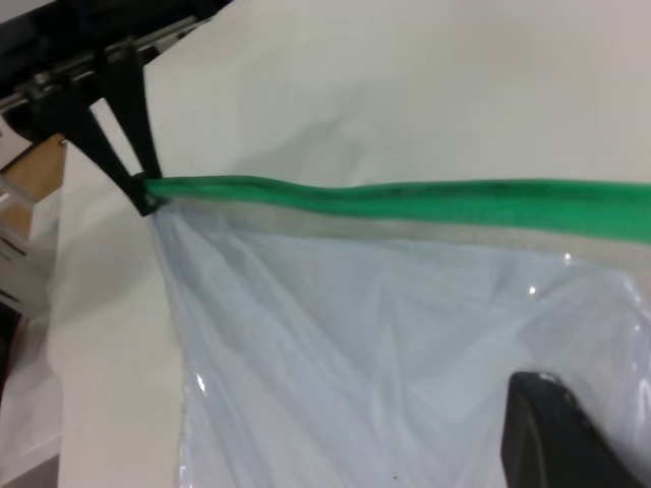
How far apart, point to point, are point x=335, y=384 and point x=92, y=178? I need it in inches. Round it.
Roughly 16 in.

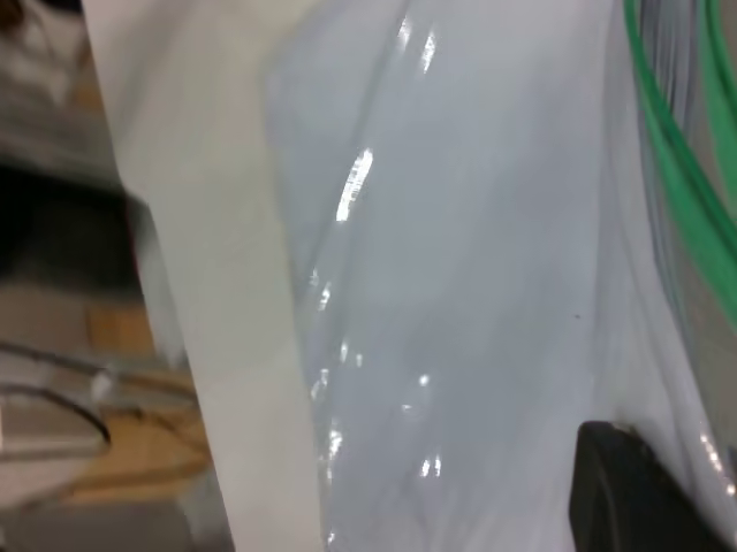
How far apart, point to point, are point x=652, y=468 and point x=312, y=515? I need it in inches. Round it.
Roughly 6 in.

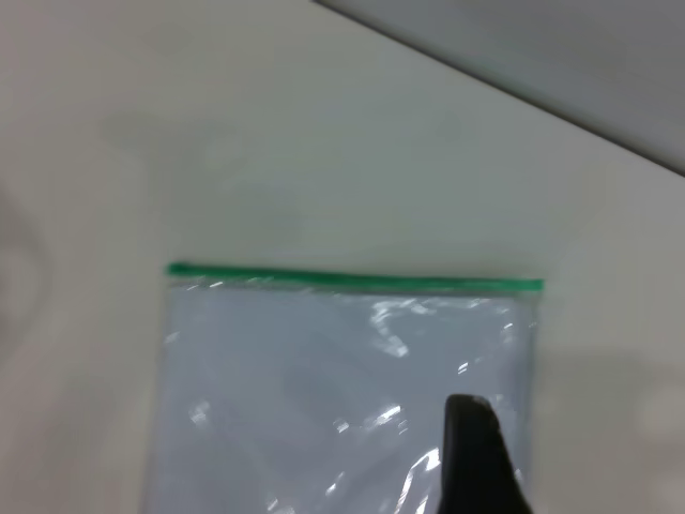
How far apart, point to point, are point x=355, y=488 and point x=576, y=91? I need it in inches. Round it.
Roughly 14 in.

